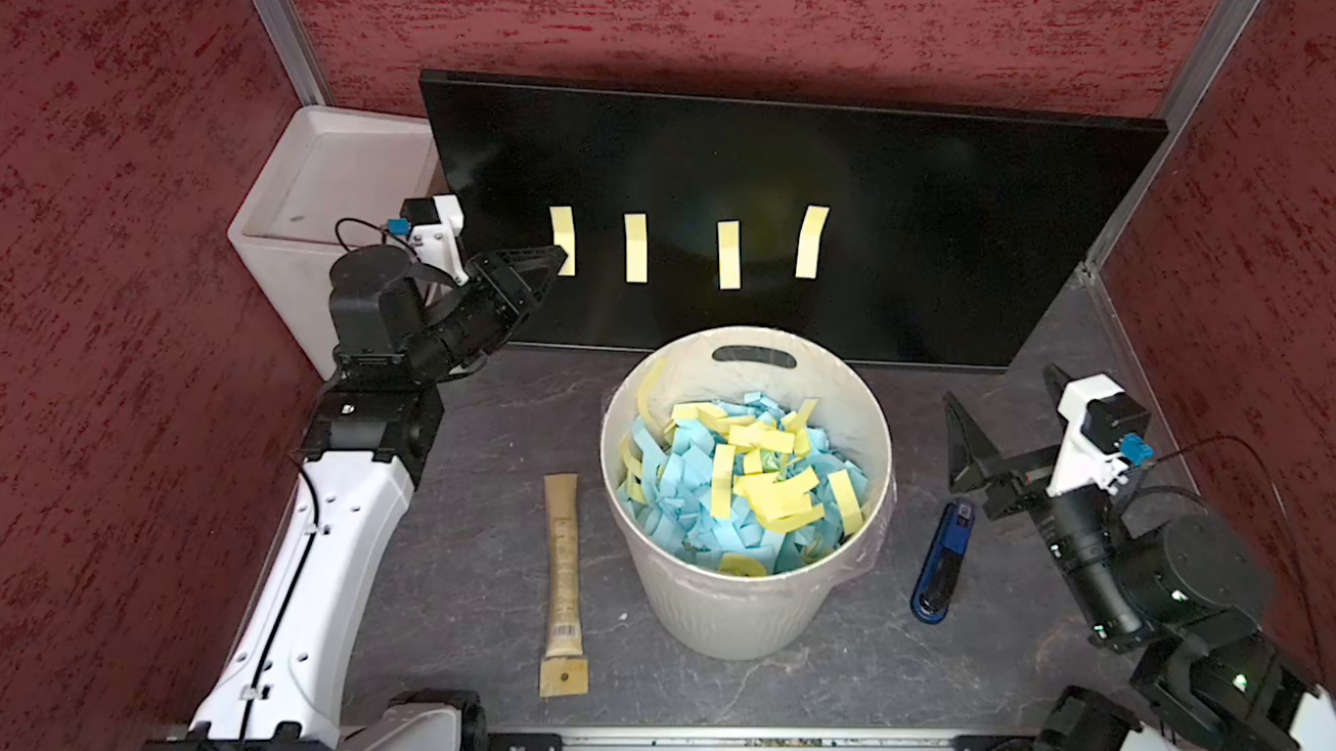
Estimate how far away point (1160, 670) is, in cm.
48.9
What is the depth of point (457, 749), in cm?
63.9
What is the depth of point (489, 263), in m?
0.625
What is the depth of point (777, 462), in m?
0.735
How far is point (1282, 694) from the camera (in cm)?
48.3
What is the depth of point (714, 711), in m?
0.797
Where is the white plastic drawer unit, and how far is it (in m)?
(328, 188), 0.966 m
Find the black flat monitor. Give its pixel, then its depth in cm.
(919, 236), 115.7 cm
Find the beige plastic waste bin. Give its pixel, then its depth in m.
(718, 614), 0.687 m
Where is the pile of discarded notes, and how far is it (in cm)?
(746, 484), 70.1 cm
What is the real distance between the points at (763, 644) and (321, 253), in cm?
68.2
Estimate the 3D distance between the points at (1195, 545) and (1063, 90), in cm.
76.6
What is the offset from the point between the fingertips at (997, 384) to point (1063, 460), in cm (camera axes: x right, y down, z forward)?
0.7, 4.5, -10.1
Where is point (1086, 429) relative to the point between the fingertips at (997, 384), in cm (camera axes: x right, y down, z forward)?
1.5, 2.0, -11.9
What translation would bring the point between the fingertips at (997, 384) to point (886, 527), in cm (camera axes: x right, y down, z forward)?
-8.9, 12.7, 2.0
